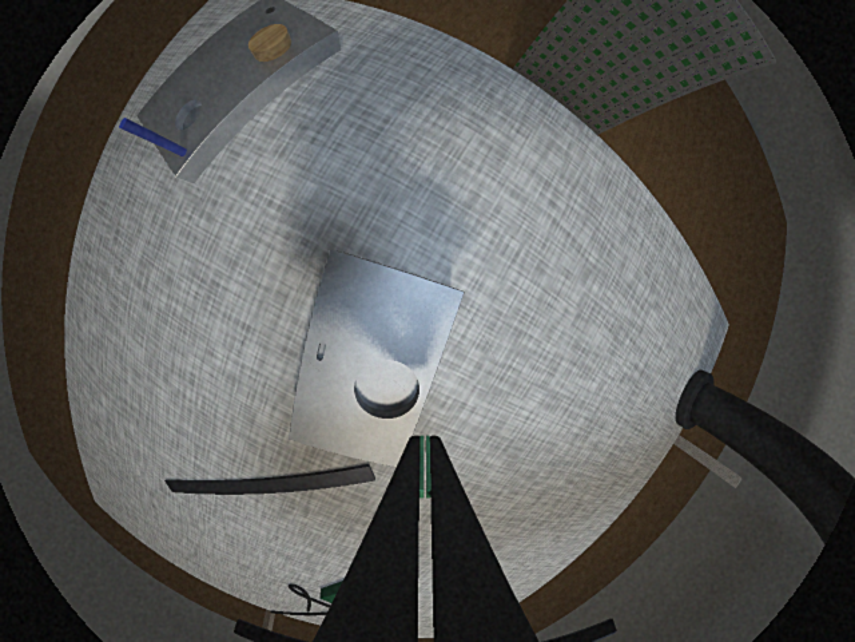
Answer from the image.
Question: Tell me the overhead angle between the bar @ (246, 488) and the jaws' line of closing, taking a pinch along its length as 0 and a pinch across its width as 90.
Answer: approximately 13°

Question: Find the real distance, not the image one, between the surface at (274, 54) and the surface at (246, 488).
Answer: approximately 38 centimeters

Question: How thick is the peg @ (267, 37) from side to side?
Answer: approximately 3 centimeters

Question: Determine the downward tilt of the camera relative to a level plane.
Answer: approximately 76°

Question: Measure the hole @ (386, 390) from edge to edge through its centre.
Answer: approximately 4 centimeters

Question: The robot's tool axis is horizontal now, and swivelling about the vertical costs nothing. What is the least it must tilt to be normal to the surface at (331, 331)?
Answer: approximately 90°

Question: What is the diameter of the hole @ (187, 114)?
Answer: approximately 3 centimeters

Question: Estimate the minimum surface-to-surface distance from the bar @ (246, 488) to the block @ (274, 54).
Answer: approximately 27 centimeters

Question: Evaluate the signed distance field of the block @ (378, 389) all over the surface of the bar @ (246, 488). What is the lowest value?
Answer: approximately 3 centimeters

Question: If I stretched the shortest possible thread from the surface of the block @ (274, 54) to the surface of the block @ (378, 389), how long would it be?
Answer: approximately 14 centimeters

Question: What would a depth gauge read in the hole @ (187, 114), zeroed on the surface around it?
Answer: approximately 1 centimeter

